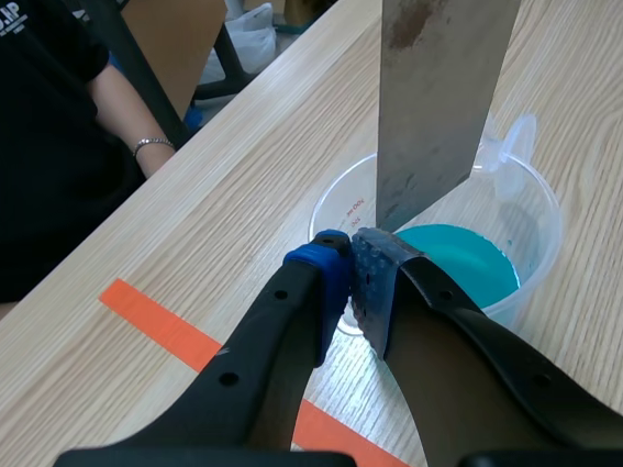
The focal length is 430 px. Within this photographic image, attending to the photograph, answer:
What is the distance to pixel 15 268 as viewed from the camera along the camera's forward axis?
1.467ft

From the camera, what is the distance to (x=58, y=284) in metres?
0.33

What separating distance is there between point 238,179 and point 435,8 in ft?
0.91

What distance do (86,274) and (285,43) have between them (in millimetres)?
1940

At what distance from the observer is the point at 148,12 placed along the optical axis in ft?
3.43

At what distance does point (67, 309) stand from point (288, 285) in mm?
279

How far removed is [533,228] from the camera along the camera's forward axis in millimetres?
170

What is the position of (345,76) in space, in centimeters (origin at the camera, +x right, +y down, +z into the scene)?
(3.2, -15.0, 40.9)

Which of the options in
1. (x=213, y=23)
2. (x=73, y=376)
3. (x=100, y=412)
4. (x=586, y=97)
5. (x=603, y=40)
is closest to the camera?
(x=100, y=412)

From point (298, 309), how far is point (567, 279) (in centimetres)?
19.8

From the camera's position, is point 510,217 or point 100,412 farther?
point 100,412

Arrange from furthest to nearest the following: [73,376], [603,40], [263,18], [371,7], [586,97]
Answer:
1. [263,18]
2. [371,7]
3. [603,40]
4. [586,97]
5. [73,376]

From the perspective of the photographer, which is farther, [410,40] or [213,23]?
[213,23]

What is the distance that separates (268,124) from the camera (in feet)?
1.28

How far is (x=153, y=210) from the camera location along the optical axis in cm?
35.6

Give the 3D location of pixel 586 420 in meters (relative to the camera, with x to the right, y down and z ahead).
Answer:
(0.036, 0.025, 0.056)

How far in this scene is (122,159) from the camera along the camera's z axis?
562 millimetres

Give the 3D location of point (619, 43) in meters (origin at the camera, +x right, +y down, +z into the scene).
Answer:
(0.246, -0.152, 0.337)

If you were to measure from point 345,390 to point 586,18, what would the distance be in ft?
1.25

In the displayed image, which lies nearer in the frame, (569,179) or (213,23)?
(569,179)

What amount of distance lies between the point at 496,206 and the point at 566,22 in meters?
0.29

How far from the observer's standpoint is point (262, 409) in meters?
0.06

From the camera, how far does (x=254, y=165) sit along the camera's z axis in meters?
0.36
